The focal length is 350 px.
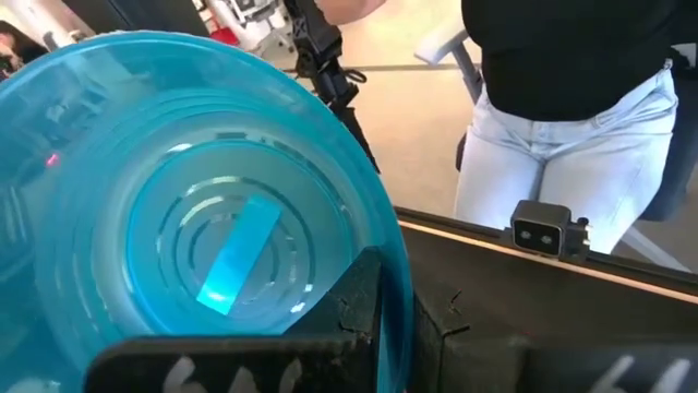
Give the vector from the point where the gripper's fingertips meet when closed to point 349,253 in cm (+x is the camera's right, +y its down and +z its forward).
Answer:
(-1.1, 0.0, 1.9)

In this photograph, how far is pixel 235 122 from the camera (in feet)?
0.39

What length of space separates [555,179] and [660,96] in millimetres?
223

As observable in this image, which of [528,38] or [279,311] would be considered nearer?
[279,311]

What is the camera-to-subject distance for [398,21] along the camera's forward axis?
322.3 cm

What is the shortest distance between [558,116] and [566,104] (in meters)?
0.03

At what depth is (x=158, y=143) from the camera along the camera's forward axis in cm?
12.3

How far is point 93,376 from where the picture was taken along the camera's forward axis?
3.6 centimetres

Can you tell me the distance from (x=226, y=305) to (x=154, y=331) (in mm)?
27

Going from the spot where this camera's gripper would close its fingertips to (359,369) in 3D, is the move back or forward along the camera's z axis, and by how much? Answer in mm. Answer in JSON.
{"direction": "back", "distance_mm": 74}

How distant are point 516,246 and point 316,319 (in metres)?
0.36

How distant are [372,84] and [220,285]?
8.729ft

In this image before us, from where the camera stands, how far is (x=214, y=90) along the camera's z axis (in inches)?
4.32

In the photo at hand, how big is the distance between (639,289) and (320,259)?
1.039 ft

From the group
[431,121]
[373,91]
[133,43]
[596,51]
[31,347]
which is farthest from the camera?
[373,91]

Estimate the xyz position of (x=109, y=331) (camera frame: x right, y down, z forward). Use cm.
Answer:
(-9.0, 4.9, 13.0)

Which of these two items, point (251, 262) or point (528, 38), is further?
point (528, 38)

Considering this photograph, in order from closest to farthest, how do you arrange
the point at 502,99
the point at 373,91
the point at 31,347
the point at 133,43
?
the point at 133,43
the point at 31,347
the point at 502,99
the point at 373,91

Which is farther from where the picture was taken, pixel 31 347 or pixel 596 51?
pixel 596 51

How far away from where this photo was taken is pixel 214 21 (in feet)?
11.29

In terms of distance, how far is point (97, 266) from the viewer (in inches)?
5.05

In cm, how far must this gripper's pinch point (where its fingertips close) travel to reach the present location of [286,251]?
4.5

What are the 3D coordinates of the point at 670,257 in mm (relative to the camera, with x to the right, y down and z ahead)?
(809, 145, 889)

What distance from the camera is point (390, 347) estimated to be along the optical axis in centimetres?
8.9

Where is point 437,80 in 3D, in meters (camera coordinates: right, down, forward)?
(0.564, -0.787, 2.315)

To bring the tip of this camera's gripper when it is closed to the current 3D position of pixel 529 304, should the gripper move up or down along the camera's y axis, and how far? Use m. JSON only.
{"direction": "down", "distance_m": 0.078}

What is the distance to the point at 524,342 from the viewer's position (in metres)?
0.04
